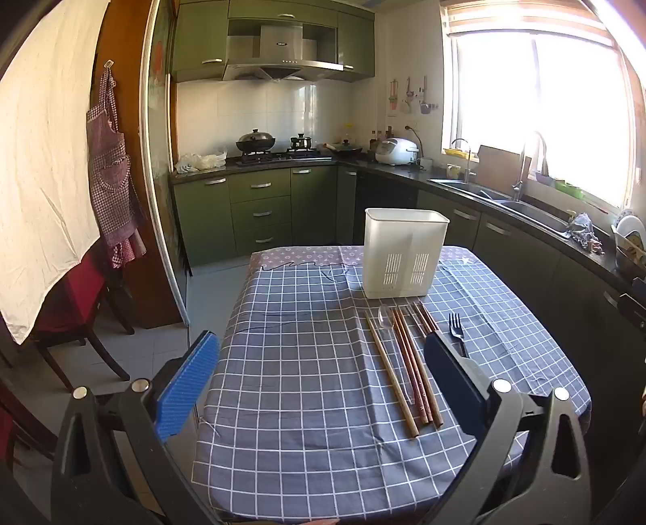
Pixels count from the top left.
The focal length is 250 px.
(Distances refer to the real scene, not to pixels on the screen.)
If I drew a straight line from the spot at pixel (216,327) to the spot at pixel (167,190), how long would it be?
roughly 0.94 m
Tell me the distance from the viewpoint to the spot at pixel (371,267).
roughly 0.42 m
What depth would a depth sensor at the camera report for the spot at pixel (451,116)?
roughly 1.43 m
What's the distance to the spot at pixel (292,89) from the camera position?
roughly 1.90 m
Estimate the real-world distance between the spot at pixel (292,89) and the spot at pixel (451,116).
roughly 1.43 m
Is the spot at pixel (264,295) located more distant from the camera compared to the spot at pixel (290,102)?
nope
